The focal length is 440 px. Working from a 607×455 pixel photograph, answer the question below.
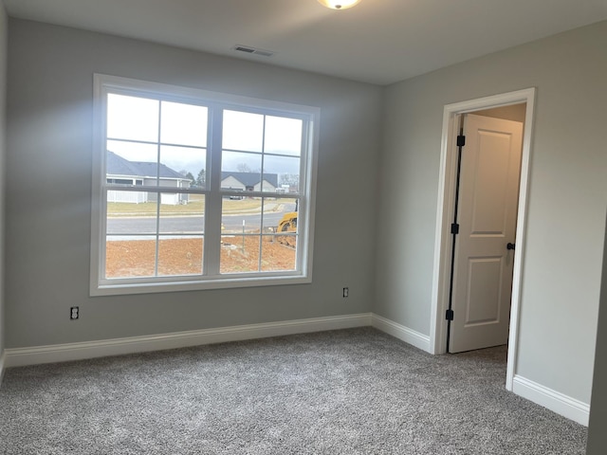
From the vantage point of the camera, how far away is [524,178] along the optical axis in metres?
3.12

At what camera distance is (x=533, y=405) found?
2.98m

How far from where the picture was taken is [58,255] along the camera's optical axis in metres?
3.31

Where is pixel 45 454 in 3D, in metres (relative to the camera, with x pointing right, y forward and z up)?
(-1.28, 2.18, -1.13)

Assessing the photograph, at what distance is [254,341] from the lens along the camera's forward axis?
13.2 ft

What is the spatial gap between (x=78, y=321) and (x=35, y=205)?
0.94 meters

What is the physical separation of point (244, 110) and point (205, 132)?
0.42 meters

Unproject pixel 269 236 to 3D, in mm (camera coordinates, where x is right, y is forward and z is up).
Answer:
(-323, 4207, -86)

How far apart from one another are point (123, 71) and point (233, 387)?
8.28 feet

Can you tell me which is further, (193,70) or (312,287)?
(312,287)

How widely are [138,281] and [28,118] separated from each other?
1.46 m

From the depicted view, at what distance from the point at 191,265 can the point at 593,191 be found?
121 inches

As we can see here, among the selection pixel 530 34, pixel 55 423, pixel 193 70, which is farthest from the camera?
pixel 193 70

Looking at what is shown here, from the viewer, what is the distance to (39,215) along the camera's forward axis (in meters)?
3.23

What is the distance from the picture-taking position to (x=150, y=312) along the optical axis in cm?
366

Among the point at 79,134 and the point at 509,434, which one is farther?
the point at 79,134

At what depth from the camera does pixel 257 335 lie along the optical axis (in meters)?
4.11

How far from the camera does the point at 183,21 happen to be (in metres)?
3.01

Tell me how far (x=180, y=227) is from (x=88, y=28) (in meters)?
1.66

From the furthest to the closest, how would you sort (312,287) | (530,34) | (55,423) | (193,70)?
(312,287) > (193,70) > (530,34) > (55,423)

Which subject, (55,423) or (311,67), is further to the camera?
(311,67)

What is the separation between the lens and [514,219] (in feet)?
13.5

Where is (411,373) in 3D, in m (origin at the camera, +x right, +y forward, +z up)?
(0.85, 3.44, -1.14)
